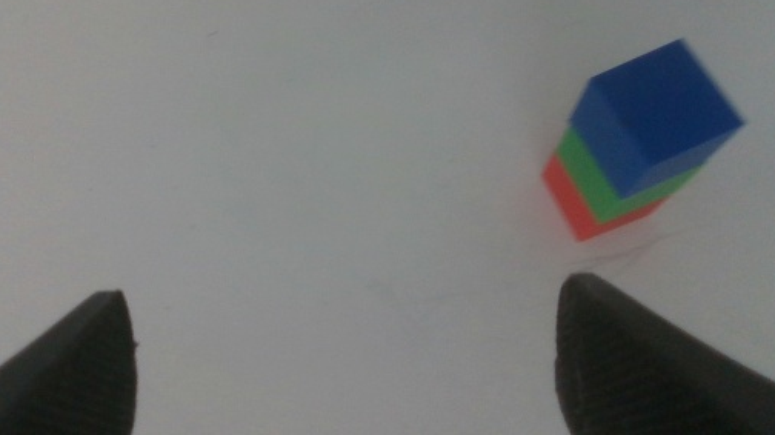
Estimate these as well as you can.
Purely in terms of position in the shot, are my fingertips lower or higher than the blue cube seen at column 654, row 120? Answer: lower
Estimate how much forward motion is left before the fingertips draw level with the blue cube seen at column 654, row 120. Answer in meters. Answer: roughly 0.203 meters
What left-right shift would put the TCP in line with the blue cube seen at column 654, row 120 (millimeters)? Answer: 144 millimeters right
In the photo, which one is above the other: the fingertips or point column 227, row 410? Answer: the fingertips
